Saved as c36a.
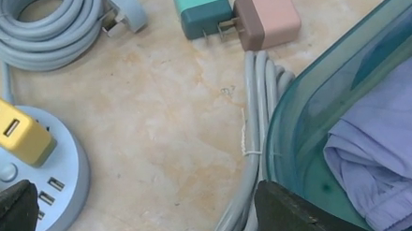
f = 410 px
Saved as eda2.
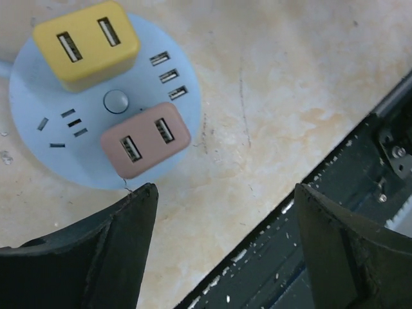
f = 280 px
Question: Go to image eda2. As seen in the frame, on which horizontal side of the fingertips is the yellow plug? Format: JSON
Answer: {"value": "left"}

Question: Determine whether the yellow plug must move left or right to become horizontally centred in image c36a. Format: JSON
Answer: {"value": "right"}

